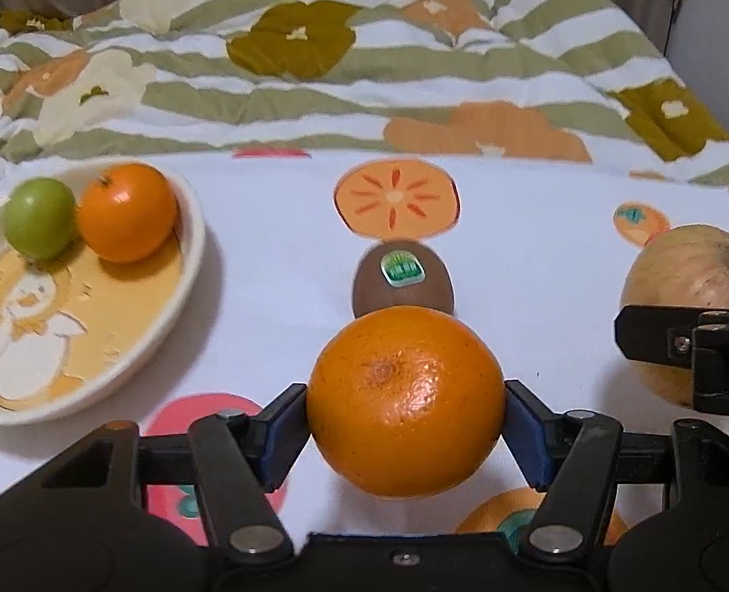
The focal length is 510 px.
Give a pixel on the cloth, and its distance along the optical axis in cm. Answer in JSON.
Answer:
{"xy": [523, 229], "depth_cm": 31.0}

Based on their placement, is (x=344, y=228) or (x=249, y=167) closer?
(x=344, y=228)

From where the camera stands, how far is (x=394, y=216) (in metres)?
0.319

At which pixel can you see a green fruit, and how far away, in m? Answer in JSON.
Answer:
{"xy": [40, 218], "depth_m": 0.264}

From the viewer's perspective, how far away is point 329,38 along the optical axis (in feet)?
2.707

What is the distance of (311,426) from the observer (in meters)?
0.140

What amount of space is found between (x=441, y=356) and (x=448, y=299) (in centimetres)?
11.3

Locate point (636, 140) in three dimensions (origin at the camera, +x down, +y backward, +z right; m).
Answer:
(-0.237, -0.669, 0.413)

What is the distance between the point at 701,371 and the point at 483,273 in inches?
7.49

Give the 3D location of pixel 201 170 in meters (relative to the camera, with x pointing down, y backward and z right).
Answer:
(-0.093, -0.361, -0.124)

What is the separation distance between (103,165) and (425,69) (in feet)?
1.934

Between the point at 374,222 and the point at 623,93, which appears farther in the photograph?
the point at 623,93

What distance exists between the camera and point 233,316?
0.271 metres

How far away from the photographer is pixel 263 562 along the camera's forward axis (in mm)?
60

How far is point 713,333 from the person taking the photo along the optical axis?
0.097 metres

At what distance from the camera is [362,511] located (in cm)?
20.4

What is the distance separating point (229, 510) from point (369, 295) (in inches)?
6.72

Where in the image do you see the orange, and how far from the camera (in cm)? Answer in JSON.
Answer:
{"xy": [405, 401], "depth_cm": 12.4}

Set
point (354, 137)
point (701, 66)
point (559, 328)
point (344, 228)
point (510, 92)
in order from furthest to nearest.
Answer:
1. point (701, 66)
2. point (510, 92)
3. point (354, 137)
4. point (344, 228)
5. point (559, 328)

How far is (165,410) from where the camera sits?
0.235m
